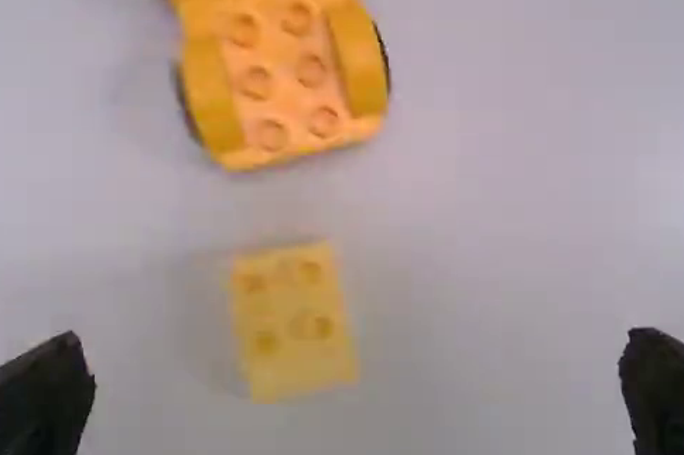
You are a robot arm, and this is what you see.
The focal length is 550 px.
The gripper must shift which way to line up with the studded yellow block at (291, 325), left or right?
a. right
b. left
b

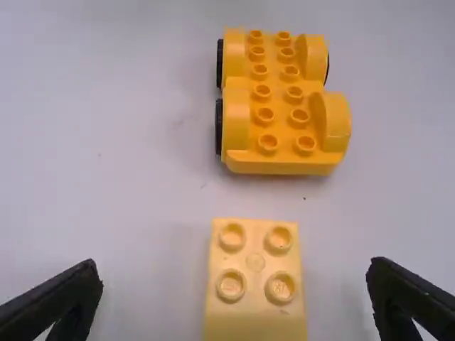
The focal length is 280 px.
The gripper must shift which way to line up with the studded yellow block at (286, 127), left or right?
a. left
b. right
b

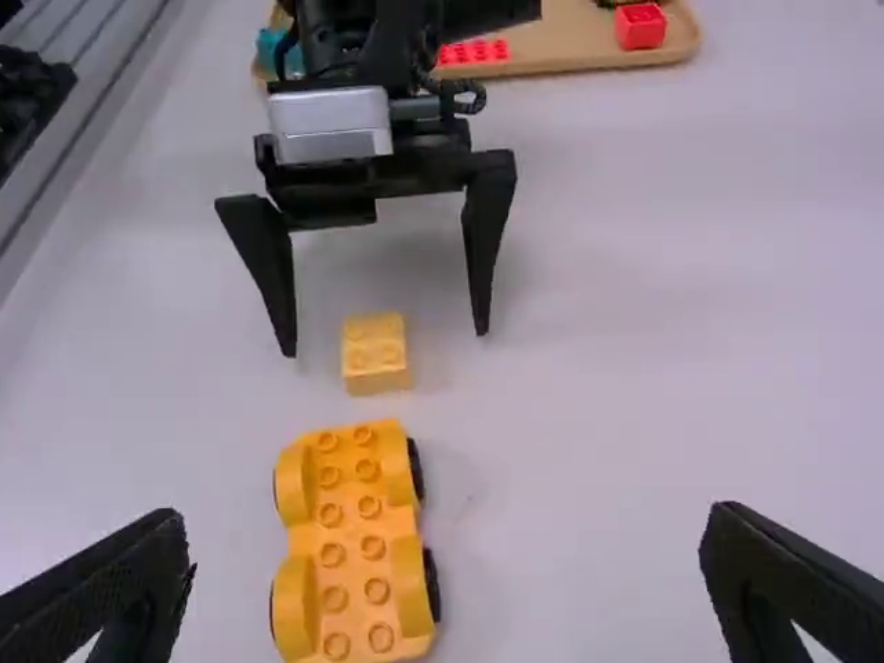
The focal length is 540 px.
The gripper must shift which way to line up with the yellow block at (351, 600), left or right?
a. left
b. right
a

